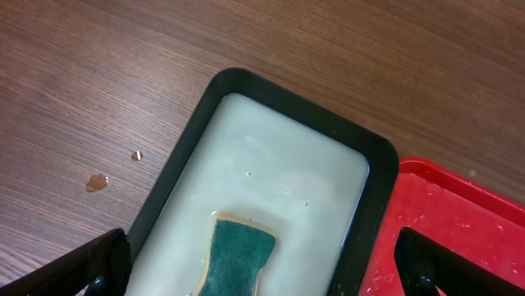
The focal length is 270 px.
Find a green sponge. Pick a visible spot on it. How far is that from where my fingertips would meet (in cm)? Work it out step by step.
Where the fingertips would meet: pixel (260, 242), depth ≈ 9.5 cm
Green sponge: pixel (243, 242), depth ≈ 24.6 cm
Forward = object depth - fingertip depth = 24.6 - 9.5 = 15.1 cm
Right of the fingertips ≈ -1.7 cm
Down from the fingertips ≈ 5.3 cm
Total distance = √(forward² + right² + down²) = √(15.1² + (-1.7)² + 5.3²) = 16.1 cm
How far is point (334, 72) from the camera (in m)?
0.298
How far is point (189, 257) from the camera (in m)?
0.239
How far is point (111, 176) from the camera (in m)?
0.246
